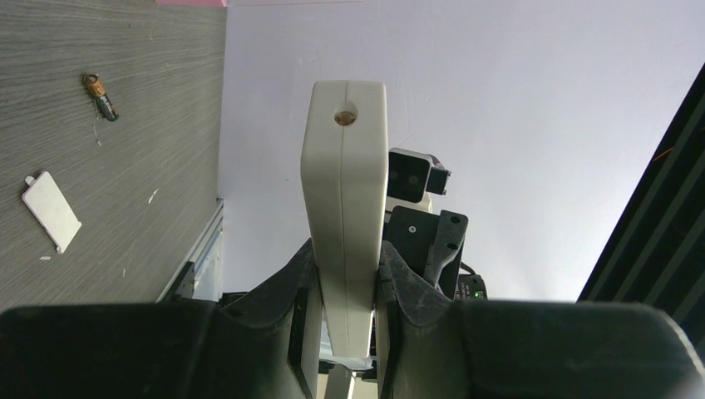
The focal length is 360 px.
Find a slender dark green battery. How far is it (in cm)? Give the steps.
Pixel: (91, 82)
Endpoints: (87, 74), (114, 120)
Size in the image = sqrt((114 - 87)^2 + (120 - 74)^2) = 53 px
Actual size: about 4.1 cm
Depth = focal length * actual size / size in the image = 360 * 4.1 / 53 = 27.8 cm
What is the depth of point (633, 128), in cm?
74.8
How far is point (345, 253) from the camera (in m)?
0.10
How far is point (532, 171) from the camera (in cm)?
77.9
